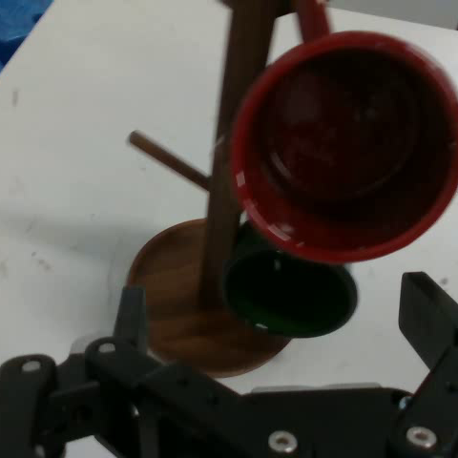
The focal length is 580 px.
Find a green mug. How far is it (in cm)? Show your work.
Position in the image: (286, 291)
Endpoints: (230, 264), (349, 318)
Size in the image = √((349 − 230)² + (318 − 264)²) = 131 px
Real size ≈ 8.5 cm
Depth = focal length × real size ÷ size in the image = 580 × 8.5 ÷ 131 = 37.6 cm
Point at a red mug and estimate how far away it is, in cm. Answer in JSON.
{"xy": [348, 143], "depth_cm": 31.7}
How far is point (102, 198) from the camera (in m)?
0.545
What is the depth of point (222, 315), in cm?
45.6
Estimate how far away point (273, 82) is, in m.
0.247
